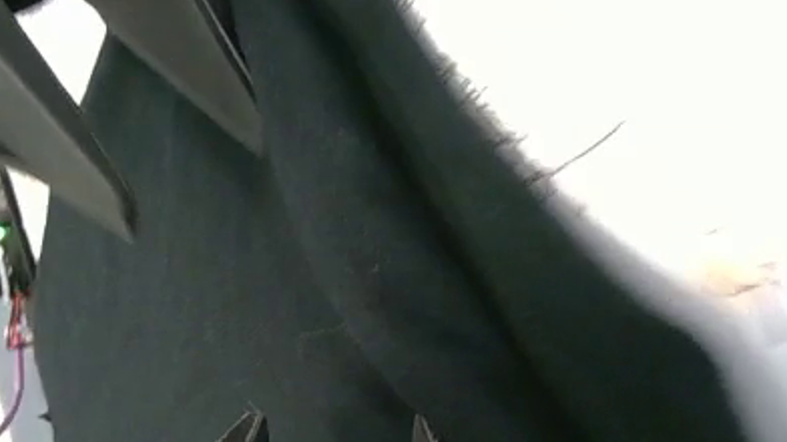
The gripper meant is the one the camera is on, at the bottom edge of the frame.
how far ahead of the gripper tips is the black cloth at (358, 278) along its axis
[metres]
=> About 0.018 m.
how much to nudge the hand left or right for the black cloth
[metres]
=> Right by 0.003 m.
